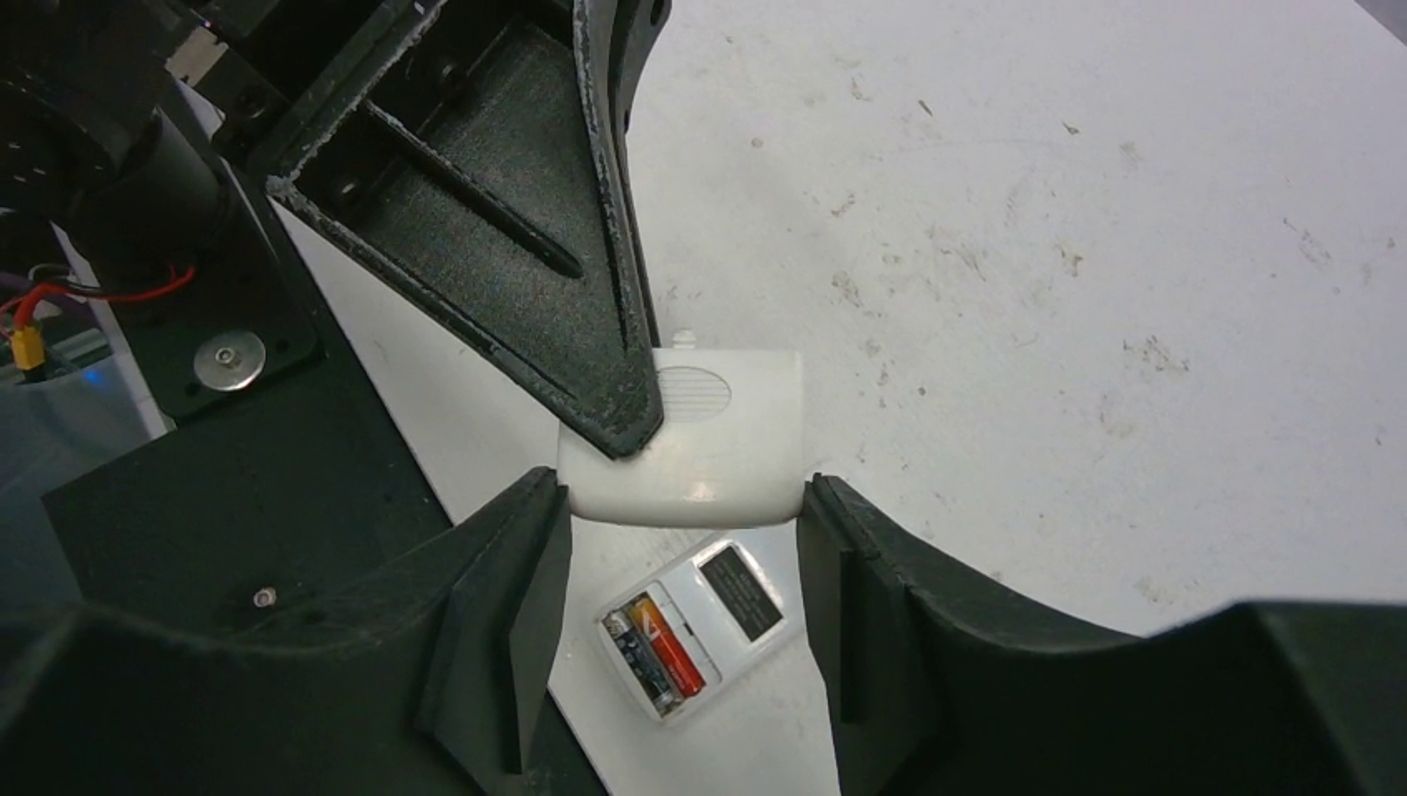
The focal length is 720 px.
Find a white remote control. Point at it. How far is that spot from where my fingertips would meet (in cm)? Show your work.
Where the fingertips would meet: at (683, 485), depth: about 14.9 cm
White remote control: at (730, 607), depth: about 29.6 cm
Forward = object depth - fingertip depth = 29.6 - 14.9 = 14.7 cm
Right of the fingertips: about 1.6 cm
Down from the fingertips: about 6.8 cm
Distance = sqrt(forward^2 + right^2 + down^2) = sqrt(14.7^2 + 1.6^2 + 6.8^2) = 16.3 cm
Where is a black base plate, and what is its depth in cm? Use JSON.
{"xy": [199, 481], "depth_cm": 30.4}
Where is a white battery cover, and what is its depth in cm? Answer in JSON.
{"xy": [697, 450], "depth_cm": 13.9}
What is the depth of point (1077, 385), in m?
0.374
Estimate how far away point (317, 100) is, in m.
0.128
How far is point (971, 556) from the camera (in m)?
0.334
